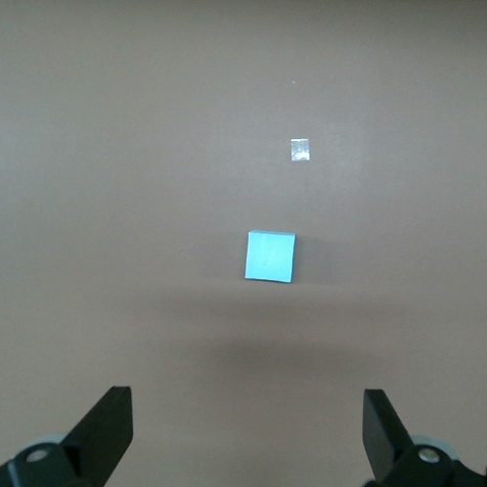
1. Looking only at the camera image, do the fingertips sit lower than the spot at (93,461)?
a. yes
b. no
b.
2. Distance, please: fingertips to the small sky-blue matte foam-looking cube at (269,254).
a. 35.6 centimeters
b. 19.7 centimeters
a.
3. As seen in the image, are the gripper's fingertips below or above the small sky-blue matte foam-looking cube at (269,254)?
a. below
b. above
a.
